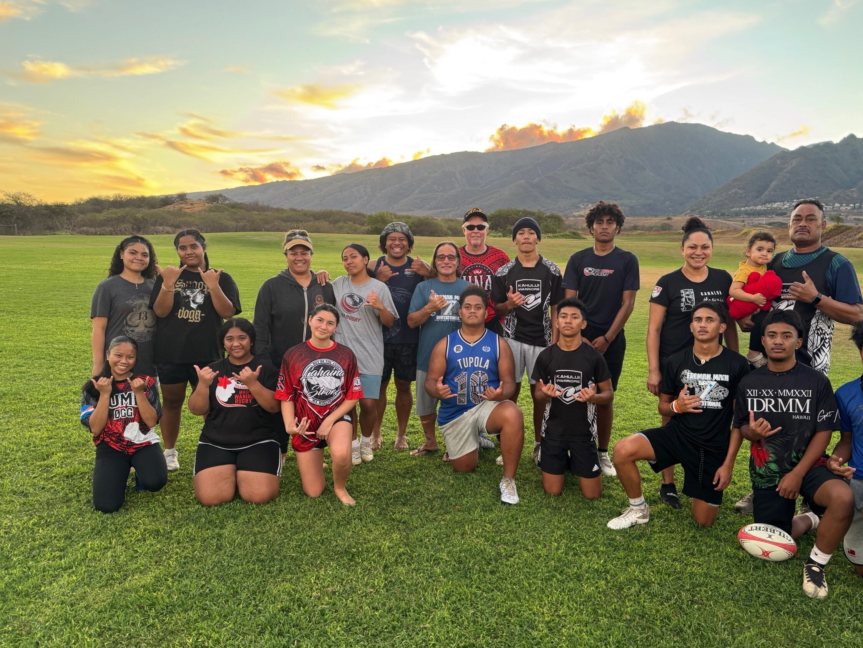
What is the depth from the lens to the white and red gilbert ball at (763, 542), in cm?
364.8
